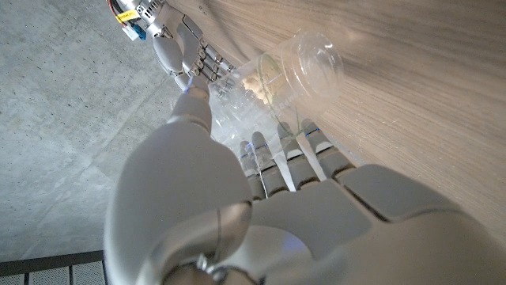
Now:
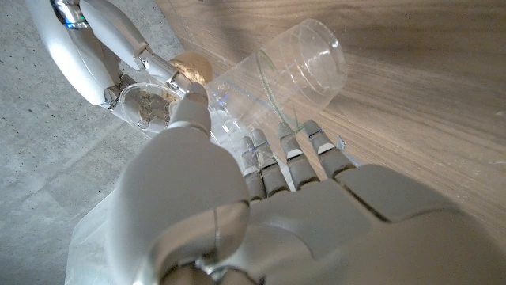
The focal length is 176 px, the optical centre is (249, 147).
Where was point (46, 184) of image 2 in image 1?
[93, 161]
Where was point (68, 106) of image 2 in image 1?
[96, 96]
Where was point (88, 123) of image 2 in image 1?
[114, 108]
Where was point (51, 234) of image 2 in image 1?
[104, 197]
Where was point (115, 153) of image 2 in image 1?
[139, 129]
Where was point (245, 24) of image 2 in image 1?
[242, 43]
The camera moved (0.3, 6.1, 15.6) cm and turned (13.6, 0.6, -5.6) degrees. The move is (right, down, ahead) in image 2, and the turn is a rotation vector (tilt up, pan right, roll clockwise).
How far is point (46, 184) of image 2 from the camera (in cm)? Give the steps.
Same point in image 1: (93, 161)
Lens distortion: small
Without the rotation = (93, 161) rotated by (-13.6, -0.6, 5.6) degrees = (81, 188)
Disparity in x = 81 - 46 = 35 px
Pixels from centre = 81 - 249 = -168 px
Depth = (focal length · move right - pixels from centre · move ahead) / disparity = (176 · 0.3 - (-168) · 15.6) / 35 = (52.8 - (-2620.8)) / 35 = 2673.6 / 35 = 76.4 cm
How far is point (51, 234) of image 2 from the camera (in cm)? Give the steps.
Same point in image 1: (104, 197)
Lens distortion: small, but non-square pixels can throw off triangulation
Depth by eye ≈ 88.9 cm
